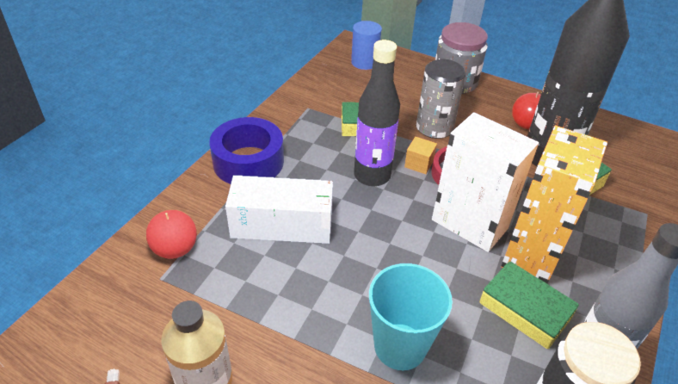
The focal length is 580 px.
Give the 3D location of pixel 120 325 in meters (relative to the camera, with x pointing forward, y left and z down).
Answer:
(0.721, 0.272, 0.167)

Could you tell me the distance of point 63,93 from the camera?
103.65 inches

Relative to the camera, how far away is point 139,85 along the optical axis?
269.6 centimetres

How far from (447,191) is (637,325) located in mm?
295

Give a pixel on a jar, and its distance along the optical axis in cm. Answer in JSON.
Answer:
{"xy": [464, 50], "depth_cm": 103.4}

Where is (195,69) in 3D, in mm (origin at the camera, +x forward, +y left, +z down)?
(2808, 695, -595)

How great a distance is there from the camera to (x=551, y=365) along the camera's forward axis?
601 mm

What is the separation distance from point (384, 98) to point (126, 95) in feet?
6.983

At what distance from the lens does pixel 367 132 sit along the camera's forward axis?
0.842 metres

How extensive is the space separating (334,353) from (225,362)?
0.450 feet

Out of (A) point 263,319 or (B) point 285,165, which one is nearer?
(A) point 263,319

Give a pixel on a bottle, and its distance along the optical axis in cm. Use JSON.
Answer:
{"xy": [197, 351], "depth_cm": 58.6}

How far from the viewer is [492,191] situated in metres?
0.757

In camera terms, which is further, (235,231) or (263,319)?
(235,231)

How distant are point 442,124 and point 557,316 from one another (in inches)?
15.21

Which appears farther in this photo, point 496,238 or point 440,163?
point 440,163

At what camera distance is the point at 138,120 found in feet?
8.242

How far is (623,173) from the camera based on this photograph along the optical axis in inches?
37.66

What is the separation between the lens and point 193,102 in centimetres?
261.4
